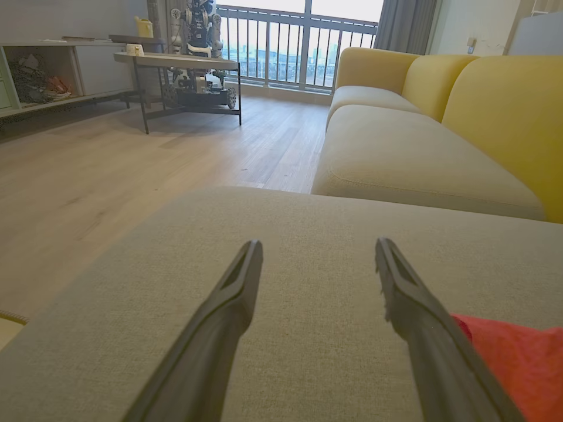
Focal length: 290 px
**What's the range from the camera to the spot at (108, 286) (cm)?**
Around 31.1 cm

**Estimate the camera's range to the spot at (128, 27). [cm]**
Around 266.6 cm

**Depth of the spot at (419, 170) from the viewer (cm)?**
Around 68.5 cm

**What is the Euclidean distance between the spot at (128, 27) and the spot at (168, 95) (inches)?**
Around 32.6 in

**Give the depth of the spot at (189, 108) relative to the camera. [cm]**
Around 223.6 cm

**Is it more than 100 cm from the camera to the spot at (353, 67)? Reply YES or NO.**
YES

